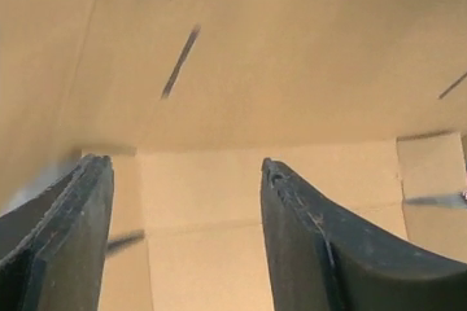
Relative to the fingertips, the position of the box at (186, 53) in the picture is higher.
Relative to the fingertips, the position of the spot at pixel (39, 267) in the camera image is lower.
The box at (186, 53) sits 292 mm from the camera.
